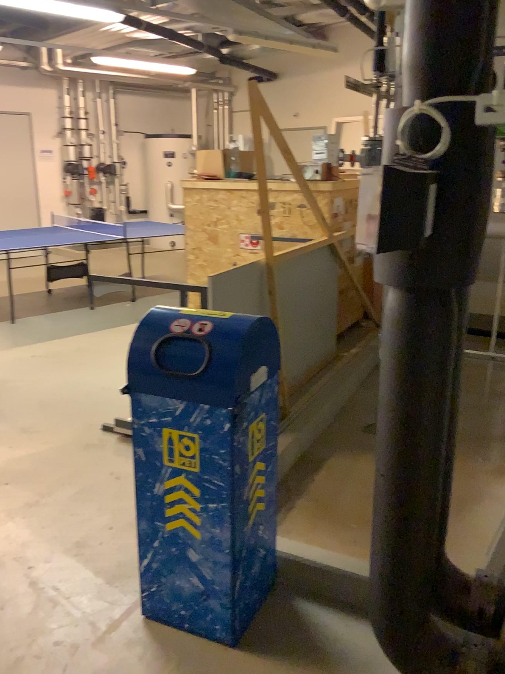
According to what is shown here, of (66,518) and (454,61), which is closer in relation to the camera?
(454,61)

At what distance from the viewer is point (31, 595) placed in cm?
223

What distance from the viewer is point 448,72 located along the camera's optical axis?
3.67 feet

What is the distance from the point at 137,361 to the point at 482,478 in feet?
6.46

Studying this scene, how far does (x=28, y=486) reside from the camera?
2.96 m

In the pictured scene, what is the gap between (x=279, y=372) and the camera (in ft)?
13.8

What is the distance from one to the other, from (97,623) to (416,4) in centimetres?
205

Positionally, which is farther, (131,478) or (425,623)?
(131,478)

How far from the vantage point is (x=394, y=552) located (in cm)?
142

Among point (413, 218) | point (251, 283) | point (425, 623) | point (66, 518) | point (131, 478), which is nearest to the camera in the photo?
point (413, 218)

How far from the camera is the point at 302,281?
13.7 ft

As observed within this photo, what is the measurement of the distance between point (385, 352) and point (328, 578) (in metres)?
1.23

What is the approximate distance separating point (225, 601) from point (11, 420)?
2.21 meters

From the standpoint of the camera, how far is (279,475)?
10.1 ft

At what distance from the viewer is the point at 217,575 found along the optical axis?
1.96 metres

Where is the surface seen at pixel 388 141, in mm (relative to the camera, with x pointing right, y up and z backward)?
(256, 369, -1132)

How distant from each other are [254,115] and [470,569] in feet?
8.11

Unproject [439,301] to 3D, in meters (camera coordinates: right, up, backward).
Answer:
(0.39, 0.07, -1.25)

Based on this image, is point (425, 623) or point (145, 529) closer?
point (425, 623)

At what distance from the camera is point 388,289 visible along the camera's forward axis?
4.16 feet

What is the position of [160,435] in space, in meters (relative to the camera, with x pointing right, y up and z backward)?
(-0.29, -0.31, -1.90)

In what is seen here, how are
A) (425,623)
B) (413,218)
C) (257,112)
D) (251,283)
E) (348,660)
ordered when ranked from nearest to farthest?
(413,218)
(425,623)
(348,660)
(257,112)
(251,283)

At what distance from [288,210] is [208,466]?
293cm
